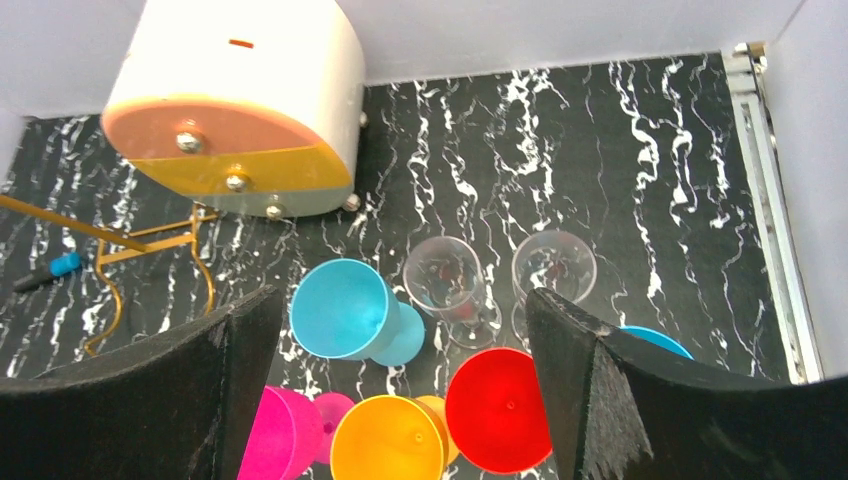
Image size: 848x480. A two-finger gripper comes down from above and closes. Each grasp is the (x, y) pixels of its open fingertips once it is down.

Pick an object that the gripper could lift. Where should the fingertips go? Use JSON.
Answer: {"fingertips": [[404, 307], [489, 253]]}

